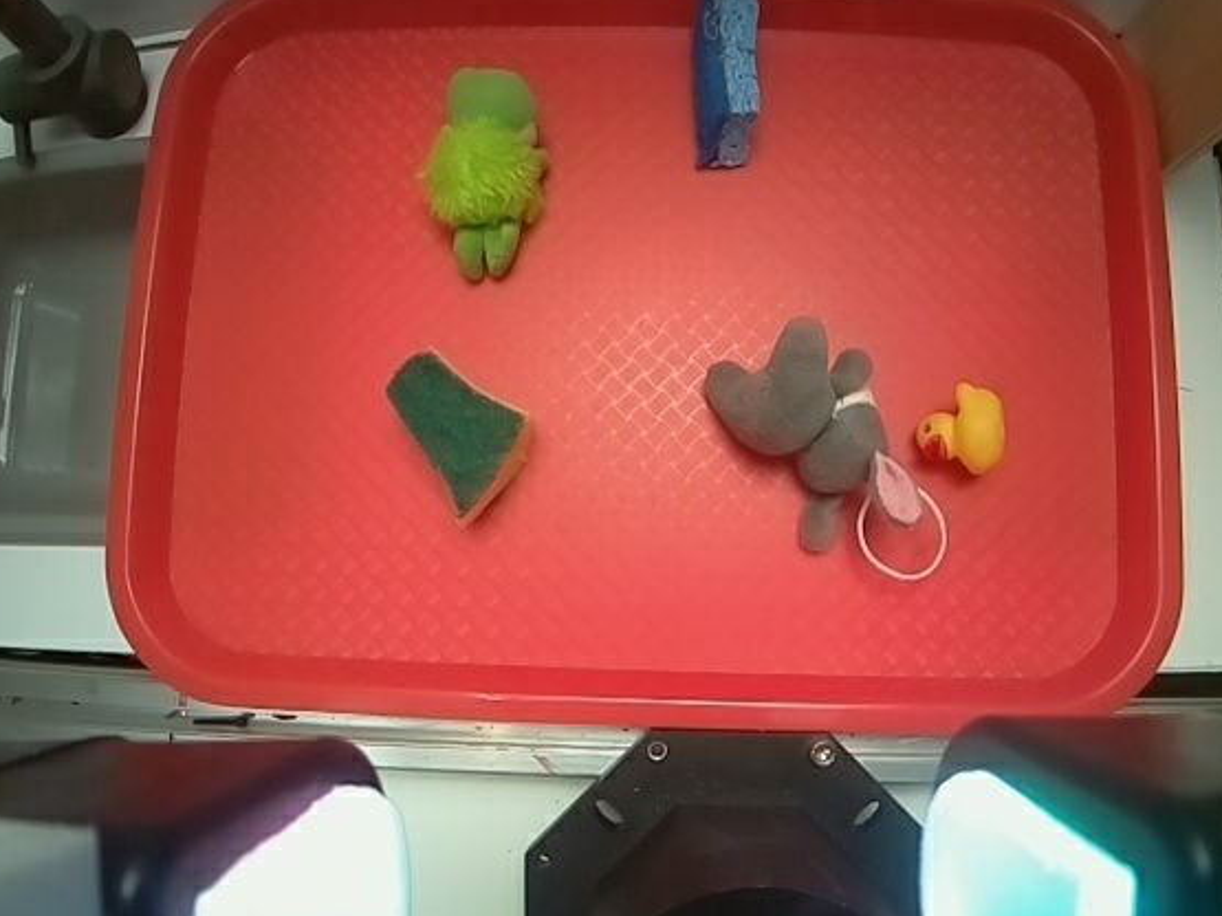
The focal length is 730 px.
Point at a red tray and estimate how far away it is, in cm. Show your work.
Position in the image: (628, 648)
Edges: (126, 361), (1170, 361)
Size in pixels = 1170 − 126 = 1044 px
Actual size ≈ 41.3 cm
Depth = focal length × actual size ÷ size in pixels = 730 × 41.3 ÷ 1044 = 28.9 cm
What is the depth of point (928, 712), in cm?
26.5
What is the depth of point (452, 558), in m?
0.29
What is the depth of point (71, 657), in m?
0.29
